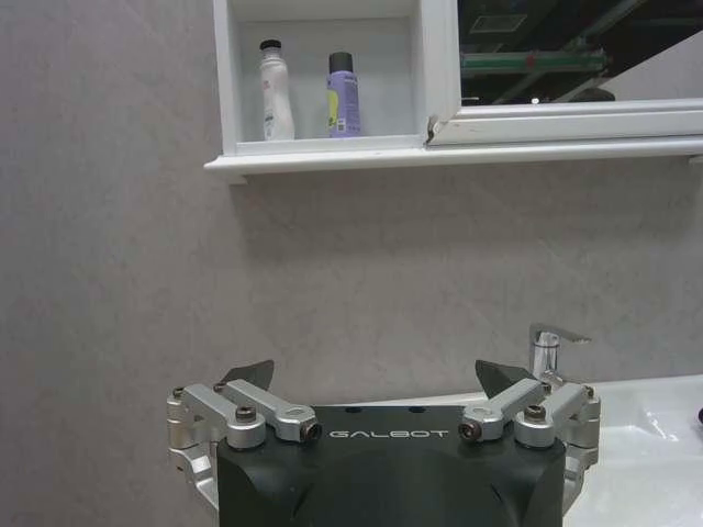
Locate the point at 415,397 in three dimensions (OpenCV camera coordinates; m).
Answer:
(0.106, 0.217, 0.721)

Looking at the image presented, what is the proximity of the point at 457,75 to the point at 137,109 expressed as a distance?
0.49 metres

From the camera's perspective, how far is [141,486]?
71.7 cm

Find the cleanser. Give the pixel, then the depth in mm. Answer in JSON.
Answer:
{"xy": [275, 92], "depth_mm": 609}

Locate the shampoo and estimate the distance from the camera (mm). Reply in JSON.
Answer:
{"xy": [343, 97], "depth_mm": 597}

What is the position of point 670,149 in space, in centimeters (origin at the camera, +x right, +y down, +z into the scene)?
(45.2, -16.9, 60.7)

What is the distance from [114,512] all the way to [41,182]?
0.56 m

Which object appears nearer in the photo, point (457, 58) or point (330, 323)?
point (457, 58)

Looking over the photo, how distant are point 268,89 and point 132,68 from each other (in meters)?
0.24

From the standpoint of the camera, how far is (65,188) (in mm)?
680

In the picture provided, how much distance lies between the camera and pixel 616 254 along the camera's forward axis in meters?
0.72

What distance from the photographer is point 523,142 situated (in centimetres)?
59.2

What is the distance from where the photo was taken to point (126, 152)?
2.230 ft

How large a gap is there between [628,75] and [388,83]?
35.7cm

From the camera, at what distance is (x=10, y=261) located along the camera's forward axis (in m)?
0.68

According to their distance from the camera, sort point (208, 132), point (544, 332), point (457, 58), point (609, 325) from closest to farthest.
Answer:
point (457, 58) → point (544, 332) → point (208, 132) → point (609, 325)

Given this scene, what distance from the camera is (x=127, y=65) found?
67.1cm

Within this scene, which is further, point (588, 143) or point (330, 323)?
point (330, 323)

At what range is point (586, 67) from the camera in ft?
2.07
